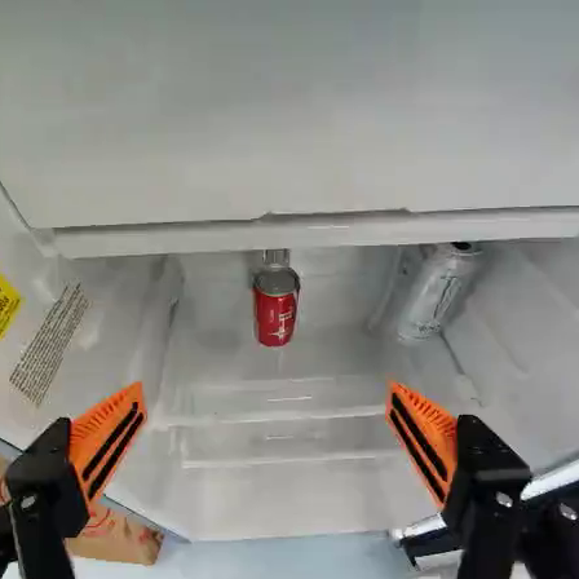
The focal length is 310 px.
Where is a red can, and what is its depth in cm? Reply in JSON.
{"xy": [274, 284], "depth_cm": 35.8}
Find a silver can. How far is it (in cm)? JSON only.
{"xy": [445, 278], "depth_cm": 33.1}
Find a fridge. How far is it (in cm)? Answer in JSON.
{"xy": [79, 290], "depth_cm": 22.7}
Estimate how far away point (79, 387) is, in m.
0.224
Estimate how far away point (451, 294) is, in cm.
34.4
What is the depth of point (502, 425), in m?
0.335
